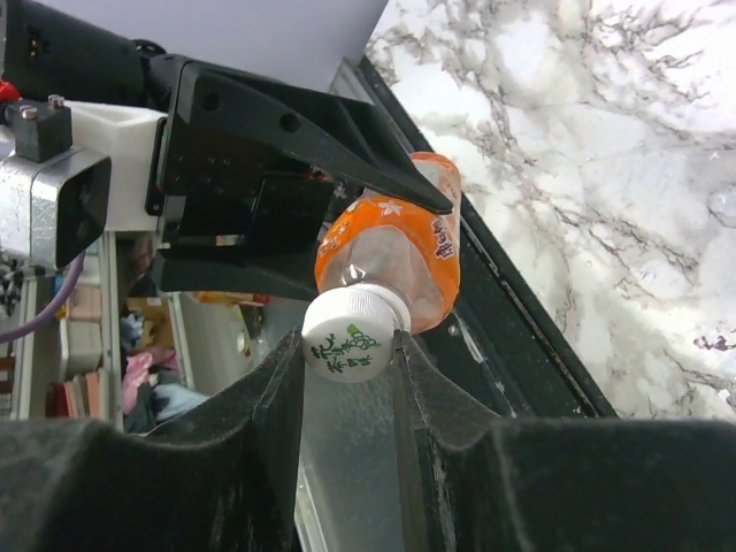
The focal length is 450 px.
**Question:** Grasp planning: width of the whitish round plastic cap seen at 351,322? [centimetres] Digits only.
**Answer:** 3

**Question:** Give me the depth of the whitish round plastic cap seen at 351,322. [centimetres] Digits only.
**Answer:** 13

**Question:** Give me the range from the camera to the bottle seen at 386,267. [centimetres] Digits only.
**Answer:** 17

